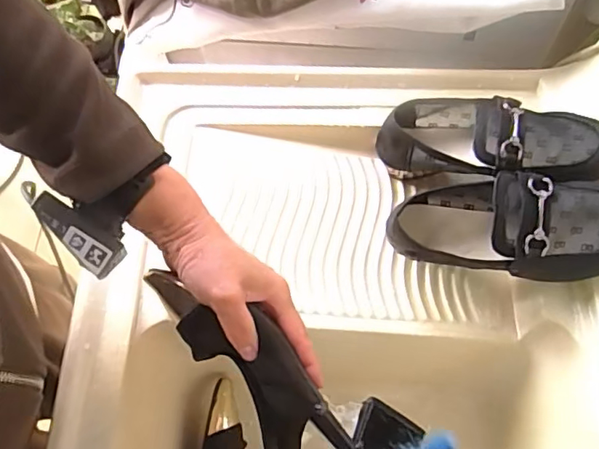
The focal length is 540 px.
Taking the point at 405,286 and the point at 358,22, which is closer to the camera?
the point at 405,286

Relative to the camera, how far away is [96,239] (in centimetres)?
39.7

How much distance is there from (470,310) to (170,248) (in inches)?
12.49

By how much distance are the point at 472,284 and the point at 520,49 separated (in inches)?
11.70

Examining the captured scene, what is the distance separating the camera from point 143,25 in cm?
66.5

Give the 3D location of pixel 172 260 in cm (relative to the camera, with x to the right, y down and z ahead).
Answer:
(-9.5, 2.7, 41.4)

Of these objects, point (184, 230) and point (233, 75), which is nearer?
point (184, 230)

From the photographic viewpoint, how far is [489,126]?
527 mm

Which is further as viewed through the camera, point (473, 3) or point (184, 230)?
point (473, 3)

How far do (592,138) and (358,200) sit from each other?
0.24 meters

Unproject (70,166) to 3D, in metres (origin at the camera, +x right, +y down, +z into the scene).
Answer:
(-0.154, -0.039, 0.375)

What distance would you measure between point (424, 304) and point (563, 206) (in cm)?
16.4

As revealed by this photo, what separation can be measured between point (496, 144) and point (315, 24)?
10.12 inches

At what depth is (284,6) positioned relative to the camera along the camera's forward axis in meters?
0.60

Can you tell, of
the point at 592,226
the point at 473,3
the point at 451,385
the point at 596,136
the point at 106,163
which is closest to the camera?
the point at 106,163

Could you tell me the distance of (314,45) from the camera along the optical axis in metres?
0.68

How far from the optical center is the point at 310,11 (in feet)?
1.99

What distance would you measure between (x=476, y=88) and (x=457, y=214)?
0.17m

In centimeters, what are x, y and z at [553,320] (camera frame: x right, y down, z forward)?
(23.7, 8.9, 49.6)

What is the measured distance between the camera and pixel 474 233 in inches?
20.48

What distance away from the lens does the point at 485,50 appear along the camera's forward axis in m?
0.66

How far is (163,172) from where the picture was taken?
0.40m

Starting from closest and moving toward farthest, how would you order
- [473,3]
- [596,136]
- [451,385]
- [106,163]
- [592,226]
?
[106,163], [592,226], [596,136], [473,3], [451,385]
